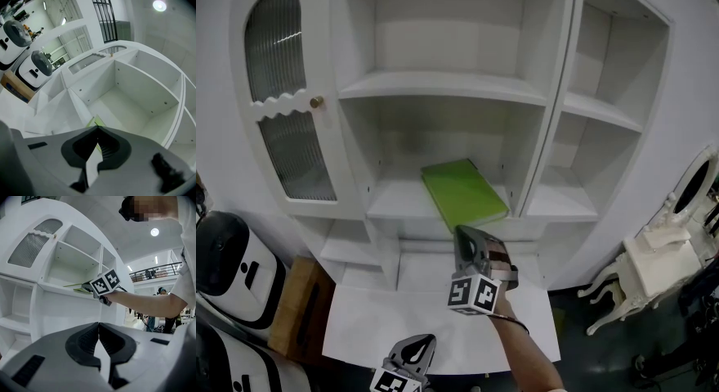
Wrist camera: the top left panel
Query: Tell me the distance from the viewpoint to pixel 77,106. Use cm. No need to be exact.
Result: around 20 cm
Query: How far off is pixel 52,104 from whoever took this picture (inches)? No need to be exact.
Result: around 11 in
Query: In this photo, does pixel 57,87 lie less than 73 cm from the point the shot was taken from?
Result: yes
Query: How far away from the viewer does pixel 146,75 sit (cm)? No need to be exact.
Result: around 21 cm
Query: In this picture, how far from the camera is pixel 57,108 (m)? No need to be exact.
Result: around 0.30 m
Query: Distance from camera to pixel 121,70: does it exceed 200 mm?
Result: yes
